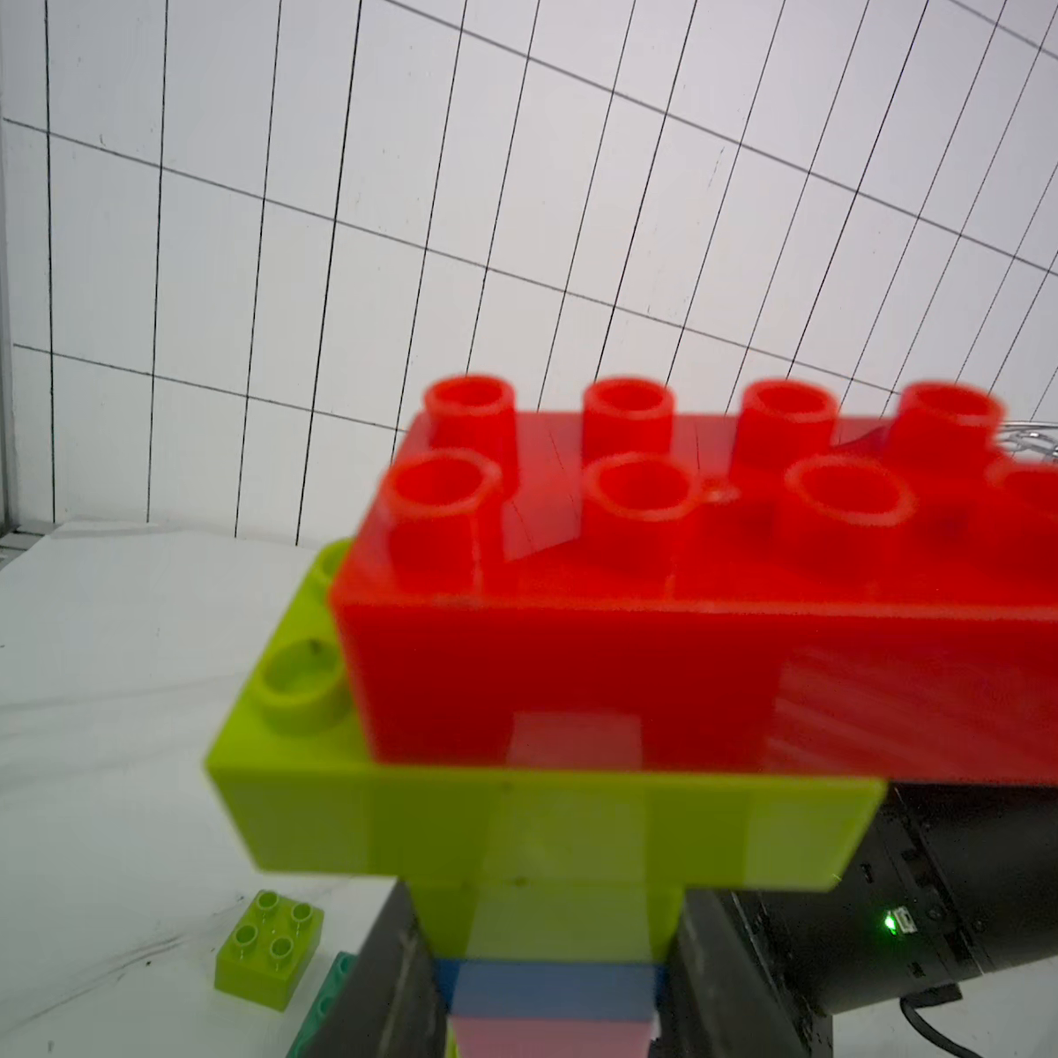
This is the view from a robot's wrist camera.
i need the depth for the wide lime-green brick at (266, 949)
A rough figure will do. Reply in plain English. -> In camera coordinates, the wide lime-green brick at (266, 949) has a depth of 241 mm.
how wide the wide lime-green brick at (266, 949) is? A rough figure will do. Reply in plain English. -> From the image, the width of the wide lime-green brick at (266, 949) is estimated at 32 mm.
